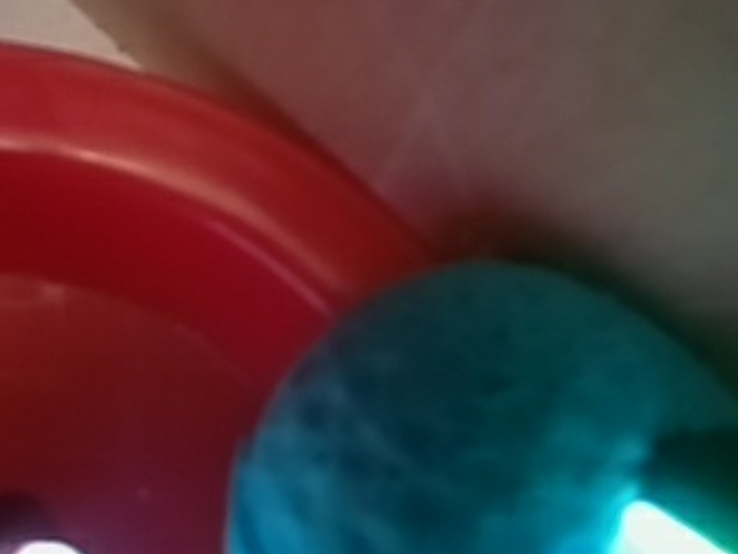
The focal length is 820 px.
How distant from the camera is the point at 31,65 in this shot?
0.306ft

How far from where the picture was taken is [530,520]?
6.9 cm

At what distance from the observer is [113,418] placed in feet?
0.364

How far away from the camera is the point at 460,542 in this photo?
2.79 inches

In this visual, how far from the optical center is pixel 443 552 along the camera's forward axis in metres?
0.071

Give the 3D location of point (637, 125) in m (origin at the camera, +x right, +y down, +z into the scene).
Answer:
(0.019, -0.011, 0.058)

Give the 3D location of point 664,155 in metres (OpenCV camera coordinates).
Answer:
(0.021, -0.009, 0.058)

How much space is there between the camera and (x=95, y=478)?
0.359 feet

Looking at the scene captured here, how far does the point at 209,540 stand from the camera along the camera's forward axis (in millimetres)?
111

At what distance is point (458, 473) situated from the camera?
0.070 meters

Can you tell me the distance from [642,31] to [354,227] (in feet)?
0.172

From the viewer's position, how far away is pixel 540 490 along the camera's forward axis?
69mm

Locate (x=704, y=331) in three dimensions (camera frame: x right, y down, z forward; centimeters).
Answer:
(3.0, 0.5, 7.2)
